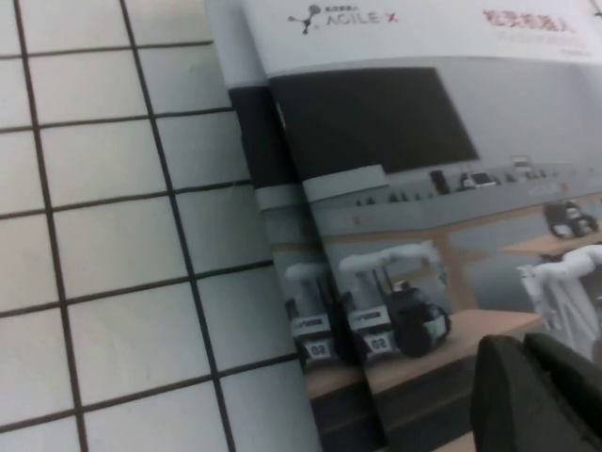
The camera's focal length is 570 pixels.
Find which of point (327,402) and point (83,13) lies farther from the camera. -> point (83,13)
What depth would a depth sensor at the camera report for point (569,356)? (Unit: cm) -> 9.9
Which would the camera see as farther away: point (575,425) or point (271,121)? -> point (271,121)
